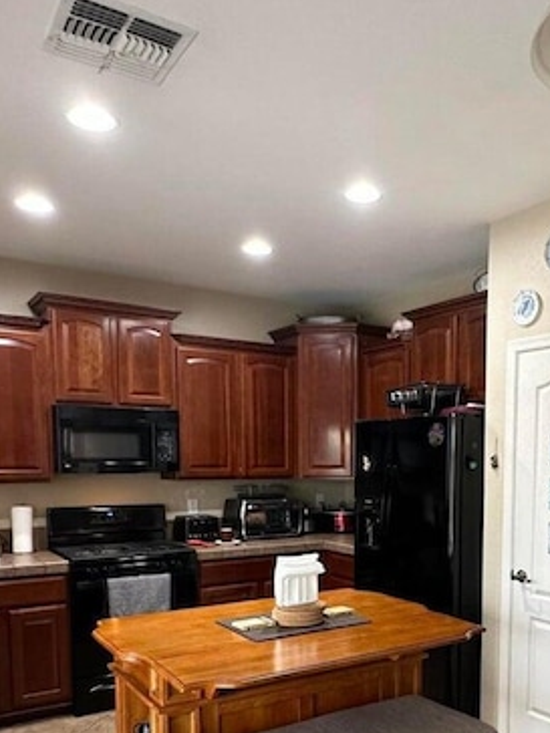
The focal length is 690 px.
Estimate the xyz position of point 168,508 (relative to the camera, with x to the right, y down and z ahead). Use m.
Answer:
(-0.76, 1.09, 5.08)

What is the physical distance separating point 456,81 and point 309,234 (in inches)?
68.4

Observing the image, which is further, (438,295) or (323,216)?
(438,295)

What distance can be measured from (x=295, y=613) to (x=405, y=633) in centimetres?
41

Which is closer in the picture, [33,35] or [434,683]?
[33,35]

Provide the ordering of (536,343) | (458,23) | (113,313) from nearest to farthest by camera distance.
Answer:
(458,23) < (536,343) < (113,313)

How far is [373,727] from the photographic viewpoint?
1977 millimetres

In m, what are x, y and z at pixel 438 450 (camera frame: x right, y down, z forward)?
(0.88, 0.47, 3.57)

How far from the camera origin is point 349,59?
234cm

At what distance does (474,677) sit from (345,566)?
1439 millimetres

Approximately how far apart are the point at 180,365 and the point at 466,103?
290 centimetres

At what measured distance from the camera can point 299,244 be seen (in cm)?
427

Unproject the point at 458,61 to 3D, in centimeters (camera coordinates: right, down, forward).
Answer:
(58, -88, 229)

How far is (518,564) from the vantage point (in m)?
3.17

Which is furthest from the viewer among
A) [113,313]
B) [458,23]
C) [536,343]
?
[113,313]

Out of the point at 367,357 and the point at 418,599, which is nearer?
the point at 418,599

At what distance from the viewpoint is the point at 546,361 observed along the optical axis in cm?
317

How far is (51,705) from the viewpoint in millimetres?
3843

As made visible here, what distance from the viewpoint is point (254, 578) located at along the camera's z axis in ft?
15.1

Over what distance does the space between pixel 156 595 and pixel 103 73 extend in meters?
2.82

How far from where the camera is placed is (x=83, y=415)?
4565mm

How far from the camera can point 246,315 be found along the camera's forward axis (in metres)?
5.59

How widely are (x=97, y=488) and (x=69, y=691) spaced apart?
4.67ft
